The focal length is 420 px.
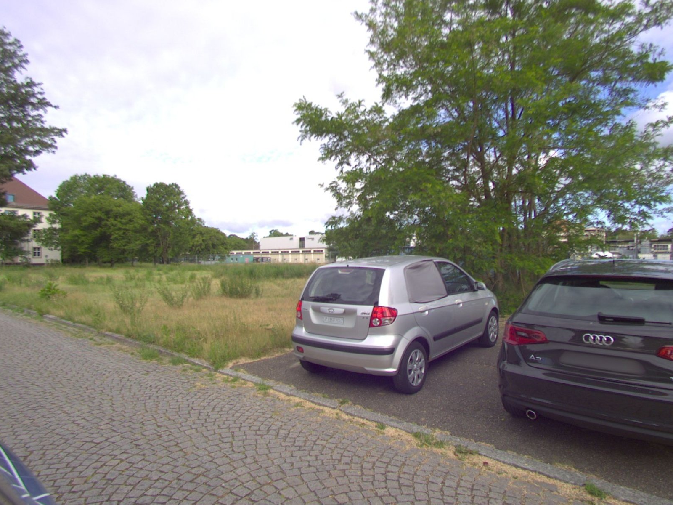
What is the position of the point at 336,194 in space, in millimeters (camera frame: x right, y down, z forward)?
(15, -1618, 12064)

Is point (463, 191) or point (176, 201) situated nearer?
point (463, 191)

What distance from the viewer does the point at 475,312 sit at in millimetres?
5888

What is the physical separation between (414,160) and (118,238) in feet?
202

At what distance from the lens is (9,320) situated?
34.9 ft

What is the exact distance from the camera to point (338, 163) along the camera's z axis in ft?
31.7

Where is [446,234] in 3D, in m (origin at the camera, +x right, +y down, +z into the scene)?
(2.47, -0.39, 9.33)

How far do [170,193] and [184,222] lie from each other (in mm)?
4190

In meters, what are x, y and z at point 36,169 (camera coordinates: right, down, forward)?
(-37.46, -10.04, 52.76)

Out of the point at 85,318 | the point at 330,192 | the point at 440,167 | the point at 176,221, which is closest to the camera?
the point at 85,318

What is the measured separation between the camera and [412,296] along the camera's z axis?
472 centimetres

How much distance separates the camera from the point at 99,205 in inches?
2487

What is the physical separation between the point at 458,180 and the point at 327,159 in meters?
5.18

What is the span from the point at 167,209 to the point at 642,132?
56430 mm

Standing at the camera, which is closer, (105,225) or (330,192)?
(330,192)

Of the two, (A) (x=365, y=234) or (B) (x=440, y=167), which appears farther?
(B) (x=440, y=167)

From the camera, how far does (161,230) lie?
5395 centimetres

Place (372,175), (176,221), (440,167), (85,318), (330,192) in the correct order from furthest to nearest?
(176,221), (330,192), (440,167), (85,318), (372,175)

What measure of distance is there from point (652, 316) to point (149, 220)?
6105 centimetres

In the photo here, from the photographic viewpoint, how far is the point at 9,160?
51.8 m

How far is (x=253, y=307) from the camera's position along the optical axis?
37.9ft

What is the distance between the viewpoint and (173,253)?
5584 centimetres

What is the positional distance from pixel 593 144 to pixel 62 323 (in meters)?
13.1
